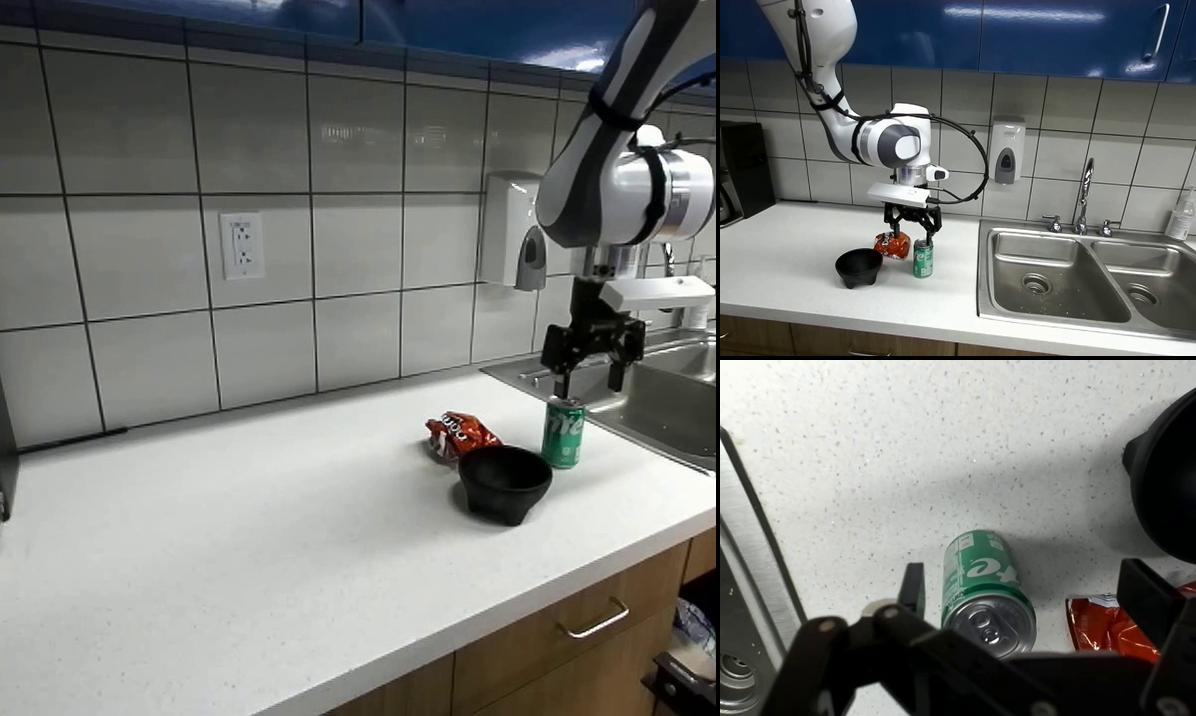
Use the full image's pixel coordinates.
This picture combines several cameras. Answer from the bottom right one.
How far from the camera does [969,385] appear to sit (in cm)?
25.6

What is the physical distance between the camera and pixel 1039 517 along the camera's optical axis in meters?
0.293

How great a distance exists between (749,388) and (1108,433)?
10.34 inches

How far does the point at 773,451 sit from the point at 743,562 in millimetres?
101

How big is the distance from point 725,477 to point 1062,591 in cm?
28.7

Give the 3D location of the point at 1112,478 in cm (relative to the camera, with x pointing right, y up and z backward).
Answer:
(12.0, 4.7, -28.3)

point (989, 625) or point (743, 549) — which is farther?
point (743, 549)

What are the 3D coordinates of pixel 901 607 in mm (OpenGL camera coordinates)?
(-18, -23, -117)

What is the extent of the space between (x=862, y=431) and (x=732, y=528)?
0.438 ft

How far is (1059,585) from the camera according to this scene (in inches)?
12.45

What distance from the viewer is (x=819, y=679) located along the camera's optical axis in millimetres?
85

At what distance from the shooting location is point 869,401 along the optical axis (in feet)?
0.850

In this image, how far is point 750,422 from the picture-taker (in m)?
0.263

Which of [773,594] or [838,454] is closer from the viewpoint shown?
[838,454]

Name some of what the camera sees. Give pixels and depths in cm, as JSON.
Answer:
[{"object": "table", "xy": [871, 458], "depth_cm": 27.4}, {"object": "packet", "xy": [1109, 621], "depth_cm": 30.3}, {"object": "can", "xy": [987, 585], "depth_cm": 20.8}]

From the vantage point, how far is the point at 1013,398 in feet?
0.854

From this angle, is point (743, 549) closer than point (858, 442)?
No

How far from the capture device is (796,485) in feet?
0.919
